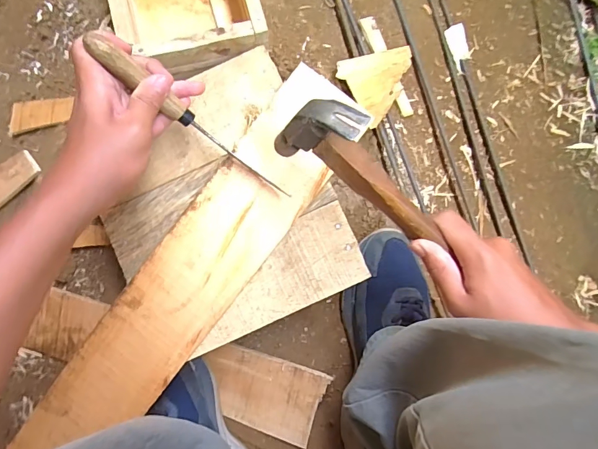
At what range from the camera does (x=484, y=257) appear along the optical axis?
305 millimetres

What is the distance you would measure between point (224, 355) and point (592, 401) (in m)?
0.419

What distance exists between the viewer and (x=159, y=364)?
0.405 metres

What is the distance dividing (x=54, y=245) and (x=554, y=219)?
0.657 metres

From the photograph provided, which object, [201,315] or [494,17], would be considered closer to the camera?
[201,315]

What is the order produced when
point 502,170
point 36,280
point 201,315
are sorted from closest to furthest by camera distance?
point 36,280 → point 201,315 → point 502,170

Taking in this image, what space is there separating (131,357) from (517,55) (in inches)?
27.38

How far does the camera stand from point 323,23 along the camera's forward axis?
1.762 ft

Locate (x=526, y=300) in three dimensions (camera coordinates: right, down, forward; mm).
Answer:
(176, 59, 304)

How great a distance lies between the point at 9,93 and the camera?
537 millimetres

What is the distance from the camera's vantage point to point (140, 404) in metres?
0.407

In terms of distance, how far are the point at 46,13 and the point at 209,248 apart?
404 mm

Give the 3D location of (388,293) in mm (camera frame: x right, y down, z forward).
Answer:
(108, 83, 474)

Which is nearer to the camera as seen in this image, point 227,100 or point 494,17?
point 227,100

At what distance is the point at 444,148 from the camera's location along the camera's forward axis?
1.930ft

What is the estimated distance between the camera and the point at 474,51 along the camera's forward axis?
2.020ft

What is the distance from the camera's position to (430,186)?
0.590m

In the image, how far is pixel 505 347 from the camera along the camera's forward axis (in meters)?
0.230

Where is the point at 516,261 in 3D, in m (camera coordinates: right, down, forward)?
(0.174, 0.030, 0.315)

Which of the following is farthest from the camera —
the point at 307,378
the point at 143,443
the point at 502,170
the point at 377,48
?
the point at 502,170

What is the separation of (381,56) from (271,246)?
32.4 cm

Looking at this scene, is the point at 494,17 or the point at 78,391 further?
the point at 494,17

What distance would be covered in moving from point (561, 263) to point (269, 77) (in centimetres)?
51.6
